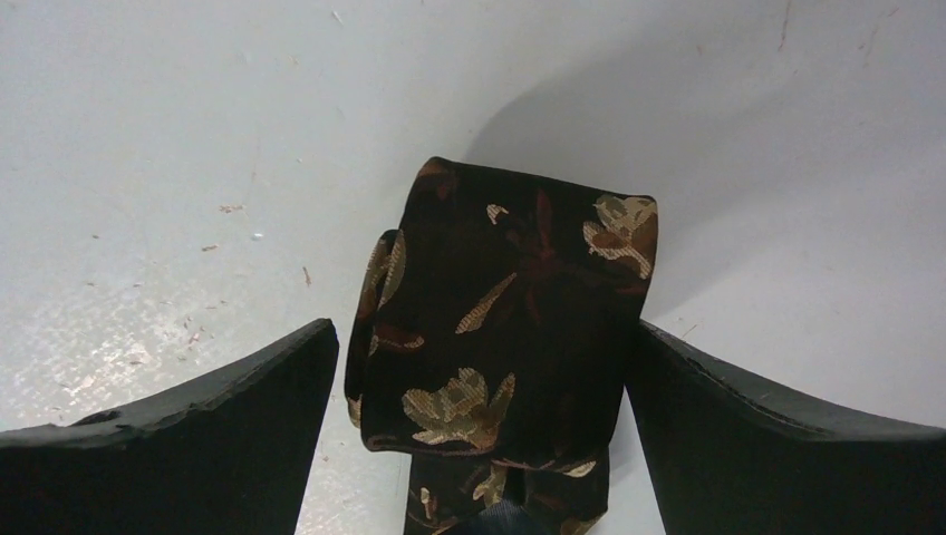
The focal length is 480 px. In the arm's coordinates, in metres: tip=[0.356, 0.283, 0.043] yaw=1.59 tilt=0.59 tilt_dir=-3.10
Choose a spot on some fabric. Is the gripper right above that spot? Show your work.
Fabric: at (507, 275)
Spot straight below the gripper: (474, 325)
Error right in the image ≈ 0.009 m
Error up in the image ≈ 0.026 m
Image right, in the arm's axes = (cos(yaw), sin(yaw)) = (cos(1.59), sin(1.59)) = (-0.019, 1.000)
Image up, in the arm's axes = (-sin(yaw), cos(yaw)) = (-1.000, -0.019)
Move = error right × image right + error up × image up = 0.009 × (-0.019, 1.000) + 0.026 × (-1.000, -0.019) = (-0.026, 0.009) m
New position = tip + move = (0.356, 0.283) + (-0.026, 0.009) = (0.330, 0.292) m
Length of the move = √((-0.026)² + 0.009²) = 0.028 m
Lined up (within 0.02 m)? 0.028 ≥ 0.02, so no
